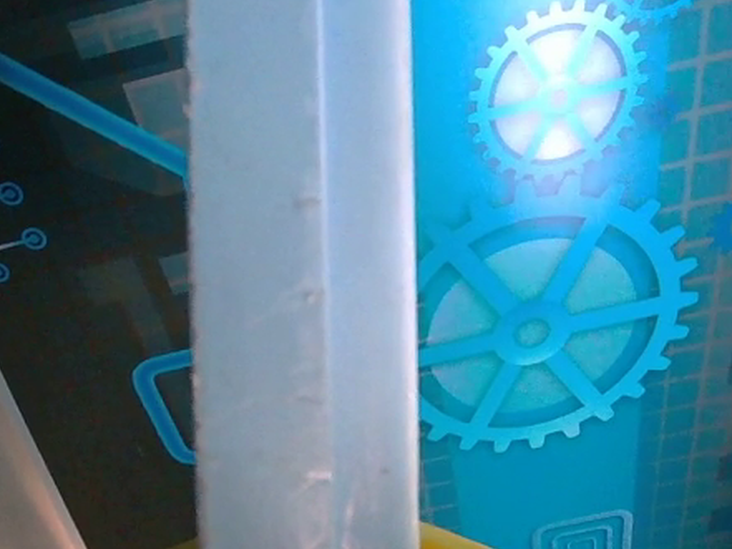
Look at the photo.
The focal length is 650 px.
[request] distance from camera to pixel (477, 68) in centimetres?
[reply] around 44.9 cm
[request] From where the camera sits, does pixel (493, 408) lie nearer than pixel (82, 339)? Return a boolean.
[reply] false
[request] checking depth order, pixel (87, 345) or pixel (719, 377) nearer the camera?
[reply] pixel (87, 345)
[request] Camera-to-pixel (483, 480) range in centimetres?
[reply] around 66.2 cm
[request] Distance of pixel (462, 354) from the lens in centimetres?
[reply] around 57.4 cm
